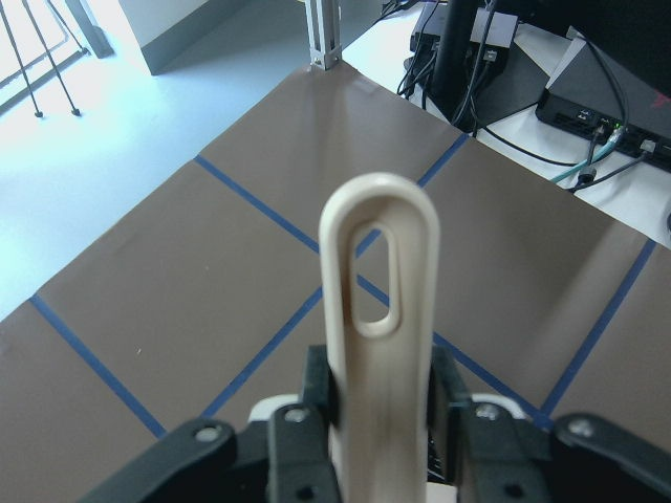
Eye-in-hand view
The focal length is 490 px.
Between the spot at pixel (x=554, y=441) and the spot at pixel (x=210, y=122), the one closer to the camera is the spot at pixel (x=554, y=441).
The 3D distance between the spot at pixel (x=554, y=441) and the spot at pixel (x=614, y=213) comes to 60.9cm.
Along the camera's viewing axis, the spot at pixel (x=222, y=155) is 60.2cm out.
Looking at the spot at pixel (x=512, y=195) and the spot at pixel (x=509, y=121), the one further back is the spot at pixel (x=509, y=121).
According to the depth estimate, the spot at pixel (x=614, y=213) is 62.6cm from the camera.
